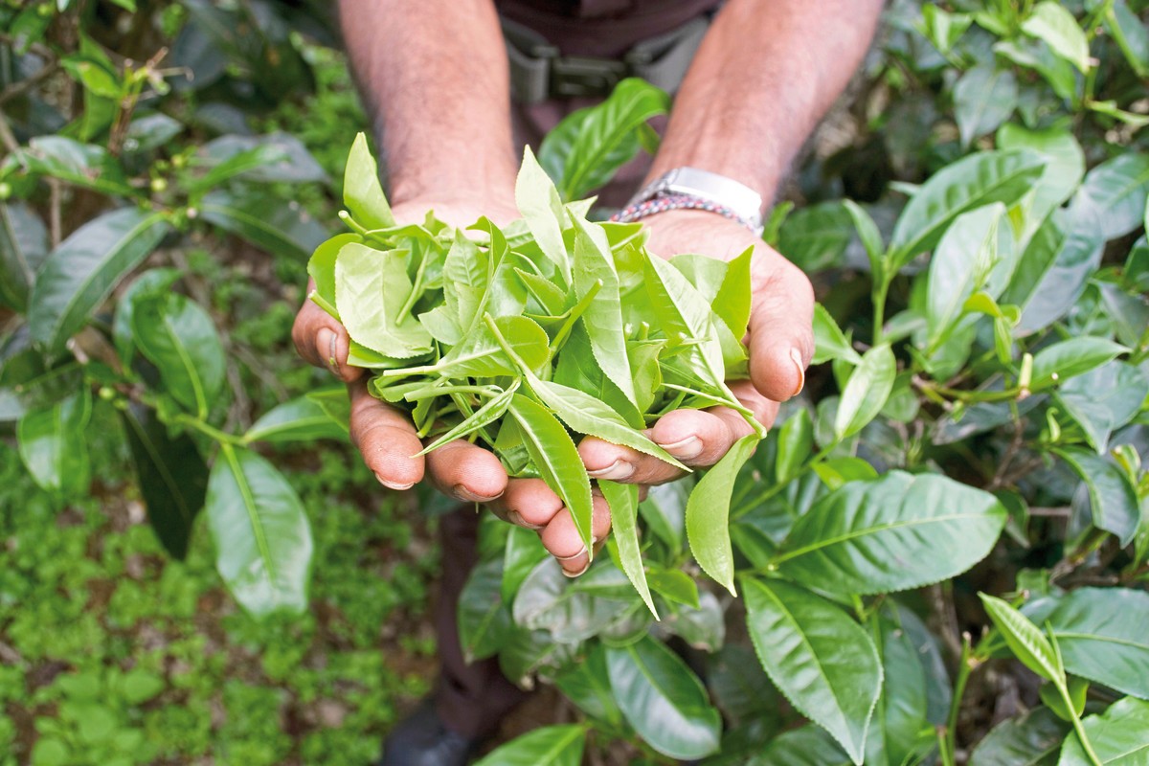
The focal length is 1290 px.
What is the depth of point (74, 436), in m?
0.628
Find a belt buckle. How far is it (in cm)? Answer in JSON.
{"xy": [585, 76], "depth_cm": 77.4}
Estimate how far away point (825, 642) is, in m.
0.491
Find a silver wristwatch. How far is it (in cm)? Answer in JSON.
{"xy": [707, 191], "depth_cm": 58.1}
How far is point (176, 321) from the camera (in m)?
0.611
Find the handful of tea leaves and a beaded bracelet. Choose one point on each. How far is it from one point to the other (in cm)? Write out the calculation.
Handful of tea leaves: pixel (542, 340), depth ≈ 42.6 cm
Beaded bracelet: pixel (676, 206), depth ≈ 57.7 cm
Difference in the image plane ≈ 8.6 cm
Depth difference = 57.7 - 42.6 = 15.1 cm
Total distance = sqrt(difference in the image plane^2 + depth difference^2) = sqrt(8.6^2 + 15.1^2) = 17.4 cm
